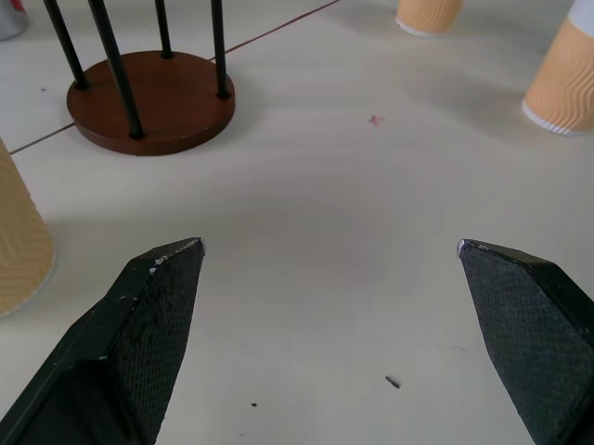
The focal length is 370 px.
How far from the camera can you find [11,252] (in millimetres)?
141

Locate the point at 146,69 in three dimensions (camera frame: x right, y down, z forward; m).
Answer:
(-0.110, -0.113, 0.265)

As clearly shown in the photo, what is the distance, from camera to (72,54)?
0.742 ft

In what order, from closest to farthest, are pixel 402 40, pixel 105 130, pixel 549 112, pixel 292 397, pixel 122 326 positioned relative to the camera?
1. pixel 122 326
2. pixel 292 397
3. pixel 105 130
4. pixel 549 112
5. pixel 402 40

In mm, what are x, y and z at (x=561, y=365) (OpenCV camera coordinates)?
(48, 26, 65)

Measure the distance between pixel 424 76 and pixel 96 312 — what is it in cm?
31.9

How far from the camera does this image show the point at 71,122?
0.237m

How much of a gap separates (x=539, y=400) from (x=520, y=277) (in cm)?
2.4

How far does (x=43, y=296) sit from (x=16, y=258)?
0.116 ft

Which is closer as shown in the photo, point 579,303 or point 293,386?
point 579,303

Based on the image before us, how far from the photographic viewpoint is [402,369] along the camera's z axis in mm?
164

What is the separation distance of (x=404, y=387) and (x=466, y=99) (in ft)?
0.789

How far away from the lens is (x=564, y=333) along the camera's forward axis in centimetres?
6.4

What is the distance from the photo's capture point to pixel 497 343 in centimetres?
8.4

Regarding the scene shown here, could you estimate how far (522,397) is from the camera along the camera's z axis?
74 millimetres

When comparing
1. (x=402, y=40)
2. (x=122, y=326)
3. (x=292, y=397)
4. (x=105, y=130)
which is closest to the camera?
(x=122, y=326)

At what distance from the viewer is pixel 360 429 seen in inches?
5.86

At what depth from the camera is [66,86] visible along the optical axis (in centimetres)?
25.7

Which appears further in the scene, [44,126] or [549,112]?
[549,112]

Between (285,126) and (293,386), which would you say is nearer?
(293,386)

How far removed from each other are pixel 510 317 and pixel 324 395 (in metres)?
0.099

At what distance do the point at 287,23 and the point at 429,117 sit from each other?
0.165 metres

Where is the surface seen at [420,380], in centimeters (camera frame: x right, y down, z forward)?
(5.5, 7.0, 16.1)
